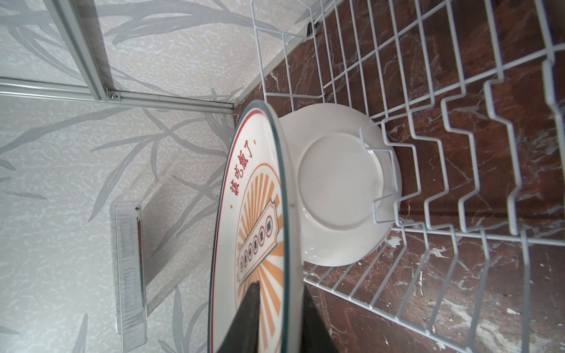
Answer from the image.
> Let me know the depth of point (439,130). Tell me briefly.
236 mm, roughly.
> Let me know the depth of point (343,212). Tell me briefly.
238 mm, roughly.
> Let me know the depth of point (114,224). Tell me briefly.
580 mm, roughly.
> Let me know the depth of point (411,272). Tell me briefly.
277 mm, roughly.
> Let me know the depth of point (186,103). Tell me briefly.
703 mm, roughly.
